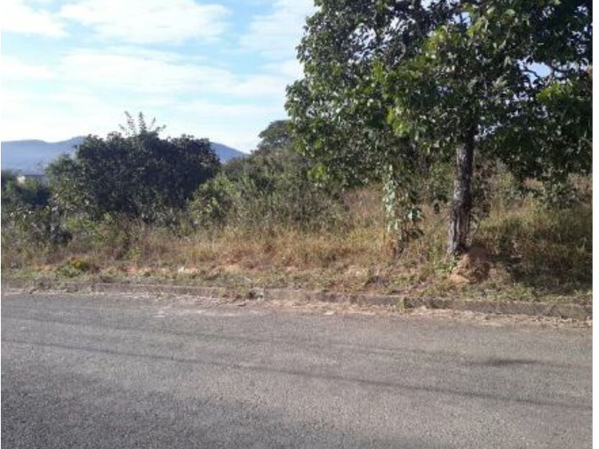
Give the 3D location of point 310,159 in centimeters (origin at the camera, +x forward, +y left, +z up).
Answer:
(786, -15, 94)

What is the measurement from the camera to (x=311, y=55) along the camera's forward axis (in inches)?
292

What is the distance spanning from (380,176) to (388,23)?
1976 mm

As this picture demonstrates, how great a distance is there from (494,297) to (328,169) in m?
2.67

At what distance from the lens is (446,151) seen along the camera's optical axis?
6.52 meters

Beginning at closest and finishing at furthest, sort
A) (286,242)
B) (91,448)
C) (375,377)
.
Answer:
(91,448), (375,377), (286,242)

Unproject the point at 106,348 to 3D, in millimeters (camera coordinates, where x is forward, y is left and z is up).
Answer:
(5324, 1868, -1204)

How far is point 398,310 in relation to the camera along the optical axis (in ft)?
20.4

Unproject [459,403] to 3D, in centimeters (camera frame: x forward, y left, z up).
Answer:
(379, -110, -123)

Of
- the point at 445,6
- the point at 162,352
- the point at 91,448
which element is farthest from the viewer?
the point at 445,6

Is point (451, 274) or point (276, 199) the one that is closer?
point (451, 274)

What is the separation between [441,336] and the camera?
5232 mm

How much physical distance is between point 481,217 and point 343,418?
5175mm

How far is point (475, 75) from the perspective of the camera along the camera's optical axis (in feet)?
19.4

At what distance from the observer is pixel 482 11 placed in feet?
18.6

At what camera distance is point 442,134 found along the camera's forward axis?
6022 mm

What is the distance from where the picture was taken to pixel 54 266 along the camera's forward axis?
9858 millimetres

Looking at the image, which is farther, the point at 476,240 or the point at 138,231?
the point at 138,231

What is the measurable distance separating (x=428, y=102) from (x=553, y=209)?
3859mm

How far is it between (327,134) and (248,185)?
4.85 meters

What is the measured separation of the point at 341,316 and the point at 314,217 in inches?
154

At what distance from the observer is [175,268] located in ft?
29.5
